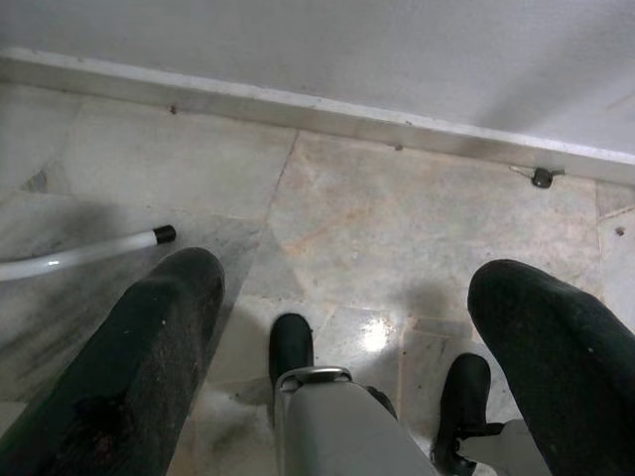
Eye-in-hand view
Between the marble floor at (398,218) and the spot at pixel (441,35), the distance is 31.4 cm.
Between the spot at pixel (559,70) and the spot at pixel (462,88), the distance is 11.1 cm.
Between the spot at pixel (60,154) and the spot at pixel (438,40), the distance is 61.3 cm.
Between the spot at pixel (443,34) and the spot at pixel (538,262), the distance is 44.7 cm.
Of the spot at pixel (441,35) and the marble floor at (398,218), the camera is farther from the marble floor at (398,218).
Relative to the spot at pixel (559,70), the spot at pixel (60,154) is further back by 19.5 cm.
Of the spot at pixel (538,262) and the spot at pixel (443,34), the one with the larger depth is the spot at pixel (538,262).
